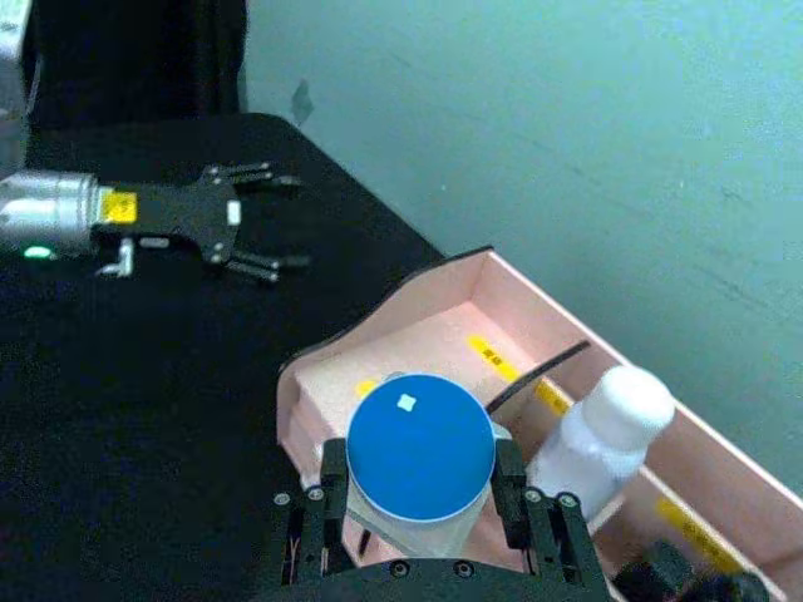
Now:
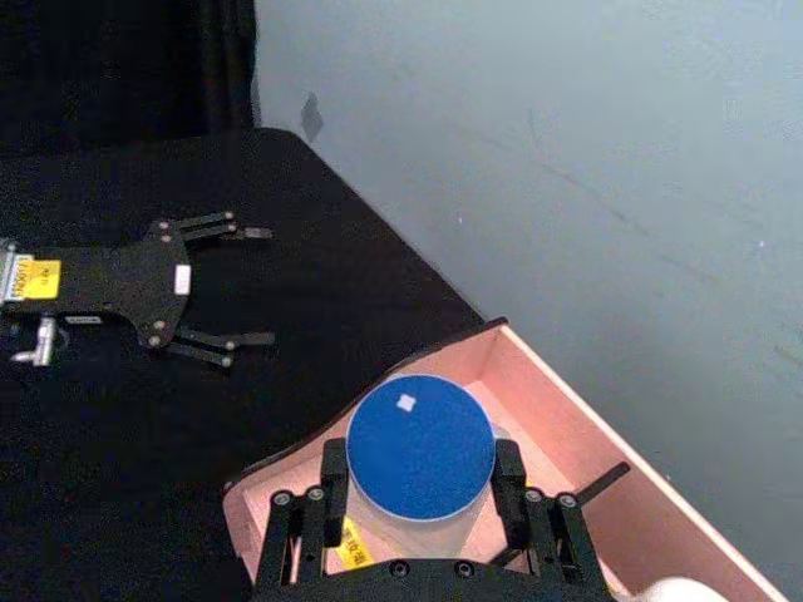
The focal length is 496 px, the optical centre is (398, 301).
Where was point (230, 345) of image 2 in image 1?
[275, 265]
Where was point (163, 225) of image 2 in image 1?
[214, 170]
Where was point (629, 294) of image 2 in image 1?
[585, 235]
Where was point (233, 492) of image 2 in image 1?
[286, 373]
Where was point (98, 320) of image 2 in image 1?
[166, 242]
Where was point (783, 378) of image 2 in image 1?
[699, 287]
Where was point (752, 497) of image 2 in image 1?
[681, 388]
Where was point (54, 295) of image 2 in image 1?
[133, 220]
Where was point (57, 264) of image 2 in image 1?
[133, 195]
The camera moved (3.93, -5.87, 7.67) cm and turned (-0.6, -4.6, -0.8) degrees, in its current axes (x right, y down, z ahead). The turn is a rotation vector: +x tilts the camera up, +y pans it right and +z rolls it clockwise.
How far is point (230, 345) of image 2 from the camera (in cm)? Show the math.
In image 1: (275, 265)
Lens distortion: small
With the camera's turn undone = (275, 265) rotated by (0.6, 4.6, 0.8) degrees = (317, 259)
Disparity in x = 317 - 230 = 87 px
Pixels from centre = 317 - 398 = -81 px
Depth = (focal length * move right - pixels from centre * move ahead) / disparity = (496 * 3.93 - (-81) * 7.67) / 87 = (1949.28 - (-621.27)) / 87 = 2570.55 / 87 = 29.5 cm
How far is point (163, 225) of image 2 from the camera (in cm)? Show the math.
In image 1: (214, 170)
Lens distortion: small
With the camera's turn undone = (214, 170) rotated by (0.6, 4.6, 0.8) degrees = (259, 166)
Disparity in x = 259 - 163 = 96 px
Pixels from centre = 259 - 398 = -139 px
Depth = (focal length * move right - pixels from centre * move ahead) / disparity = (496 * 3.93 - (-139) * 7.67) / 96 = (1949.28 - (-1066.13)) / 96 = 3015.41 / 96 = 31.4 cm
